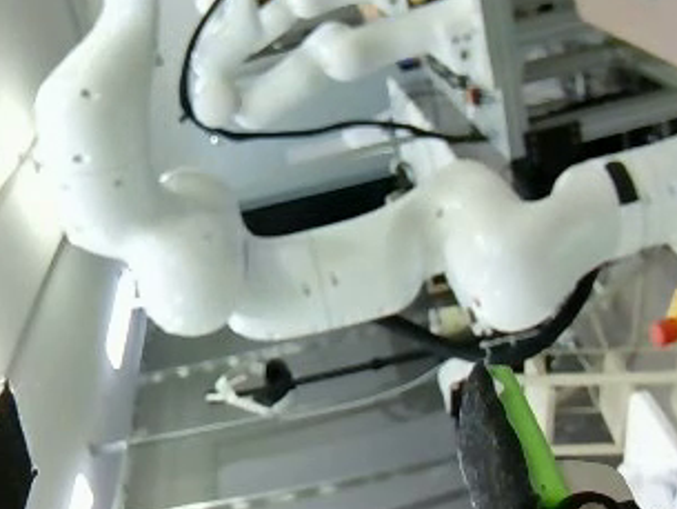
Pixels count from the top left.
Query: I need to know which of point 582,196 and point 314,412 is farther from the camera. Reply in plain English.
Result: Of point 582,196 and point 314,412, the one sitting further away is point 314,412.
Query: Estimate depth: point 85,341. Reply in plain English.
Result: From where the picture was taken, point 85,341 is about 4.23 meters away.
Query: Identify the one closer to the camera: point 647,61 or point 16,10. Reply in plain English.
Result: Of point 647,61 and point 16,10, nearest the camera position is point 647,61.
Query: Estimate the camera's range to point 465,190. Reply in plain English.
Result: In this image, the depth of point 465,190 is roughly 0.88 meters.
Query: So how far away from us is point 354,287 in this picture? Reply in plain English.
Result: From the lens, point 354,287 is about 0.85 meters away.
